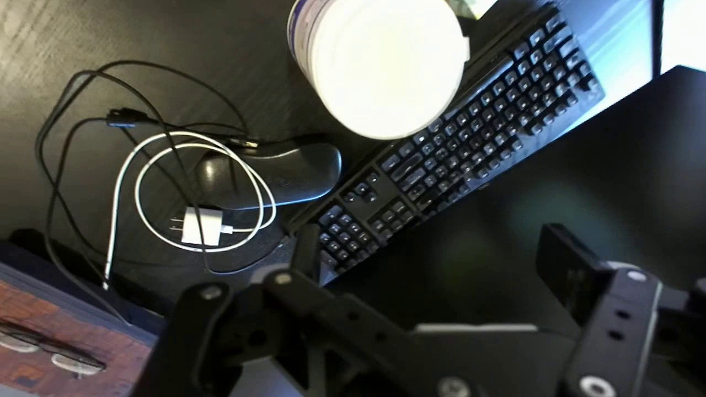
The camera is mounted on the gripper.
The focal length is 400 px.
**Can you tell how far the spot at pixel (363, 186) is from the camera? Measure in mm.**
523

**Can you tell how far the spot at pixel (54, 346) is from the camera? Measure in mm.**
490

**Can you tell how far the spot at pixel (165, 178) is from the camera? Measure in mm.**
486

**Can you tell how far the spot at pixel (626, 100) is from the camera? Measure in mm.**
490

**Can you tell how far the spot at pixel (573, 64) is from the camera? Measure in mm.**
511

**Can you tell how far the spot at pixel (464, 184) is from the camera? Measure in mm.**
545

